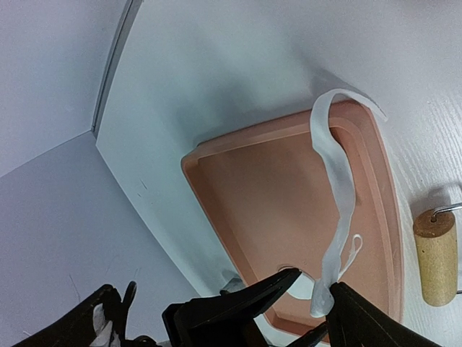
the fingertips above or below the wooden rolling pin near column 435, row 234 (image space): below
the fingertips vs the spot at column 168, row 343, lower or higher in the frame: higher
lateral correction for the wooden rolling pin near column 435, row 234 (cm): 16.2 to the right
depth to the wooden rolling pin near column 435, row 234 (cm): 14.2
